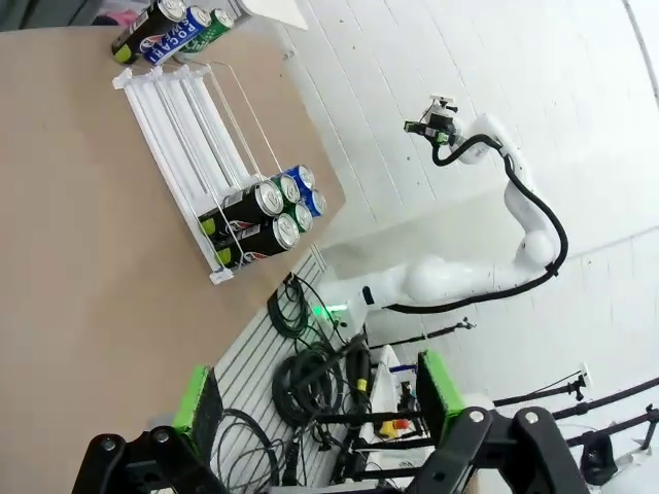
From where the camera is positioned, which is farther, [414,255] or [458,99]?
[414,255]

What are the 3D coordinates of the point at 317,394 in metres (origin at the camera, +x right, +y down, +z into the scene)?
(-0.025, 0.393, 0.966)

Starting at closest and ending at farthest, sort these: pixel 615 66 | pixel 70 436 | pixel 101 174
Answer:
pixel 70 436, pixel 101 174, pixel 615 66

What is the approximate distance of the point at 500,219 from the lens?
198.3 cm

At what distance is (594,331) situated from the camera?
2.026 m

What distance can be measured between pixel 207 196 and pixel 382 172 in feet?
5.397

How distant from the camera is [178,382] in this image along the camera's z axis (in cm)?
47.0

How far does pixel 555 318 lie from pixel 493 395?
811 millimetres

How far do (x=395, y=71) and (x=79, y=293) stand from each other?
6.239ft

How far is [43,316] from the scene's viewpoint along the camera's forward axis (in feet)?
1.073

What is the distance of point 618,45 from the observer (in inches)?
52.79

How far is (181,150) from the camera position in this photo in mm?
587

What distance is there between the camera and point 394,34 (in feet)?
5.719

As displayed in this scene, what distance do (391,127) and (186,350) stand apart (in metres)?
1.784

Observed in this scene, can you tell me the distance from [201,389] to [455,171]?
205.8 cm

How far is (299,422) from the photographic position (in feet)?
2.839

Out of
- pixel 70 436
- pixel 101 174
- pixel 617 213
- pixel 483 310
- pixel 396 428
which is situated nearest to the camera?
pixel 70 436

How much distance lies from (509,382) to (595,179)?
156.8 cm

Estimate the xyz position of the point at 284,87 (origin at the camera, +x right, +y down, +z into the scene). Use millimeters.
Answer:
(-125, -481, 1029)

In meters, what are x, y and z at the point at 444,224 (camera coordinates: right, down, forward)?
(0.688, -0.151, 2.111)

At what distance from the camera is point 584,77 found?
4.929 feet

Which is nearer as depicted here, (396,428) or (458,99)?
(396,428)

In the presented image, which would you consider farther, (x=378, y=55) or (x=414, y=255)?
(x=414, y=255)
